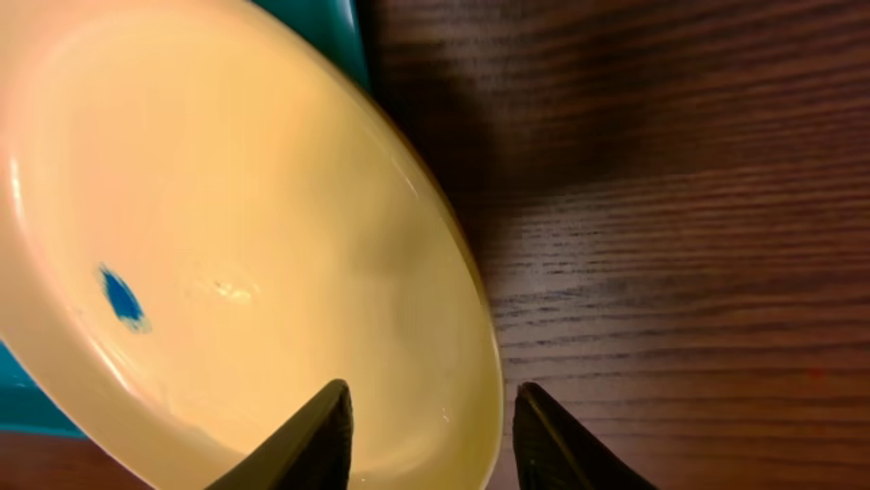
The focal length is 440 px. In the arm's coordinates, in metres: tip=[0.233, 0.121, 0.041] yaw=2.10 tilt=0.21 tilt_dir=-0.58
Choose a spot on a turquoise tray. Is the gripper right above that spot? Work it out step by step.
Turquoise tray: at (321, 19)
Going straight down, the gripper lands at: (453, 313)
Error right in the image ≈ -0.036 m
Error up in the image ≈ 0.071 m
Image right, in the arm's axes = (cos(yaw), sin(yaw)) = (cos(2.10), sin(2.10)) = (-0.505, 0.863)
Image up, in the arm's axes = (-sin(yaw), cos(yaw)) = (-0.863, -0.505)
Move = error right * image right + error up * image up = -0.036 * (-0.505, 0.863) + 0.071 * (-0.863, -0.505) = (-0.043, -0.067) m
New position = tip + move = (0.233, 0.121) + (-0.043, -0.067) = (0.190, 0.054) m
Distance to move = sqrt((-0.043)^2 + (-0.067)^2) = 0.080 m
Lined up (within 0.02 m)? 0.080 >= 0.02, so no
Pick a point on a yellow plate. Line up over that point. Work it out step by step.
Yellow plate: at (237, 264)
Going straight down, the gripper lands at: (453, 313)
Error right in the image ≈ -0.074 m
Error up in the image ≈ -0.002 m
Image right, in the arm's axes = (cos(yaw), sin(yaw)) = (cos(2.10), sin(2.10)) = (-0.505, 0.863)
Image up, in the arm's axes = (-sin(yaw), cos(yaw)) = (-0.863, -0.505)
Move = error right * image right + error up * image up = -0.074 * (-0.505, 0.863) + (-0.002) * (-0.863, -0.505) = (0.039, -0.063) m
New position = tip + move = (0.233, 0.121) + (0.039, -0.063) = (0.272, 0.058) m
Distance to move = sqrt(0.039^2 + (-0.063)^2) = 0.074 m
Already lined up (within 0.02 m)? 0.074 >= 0.02, so no
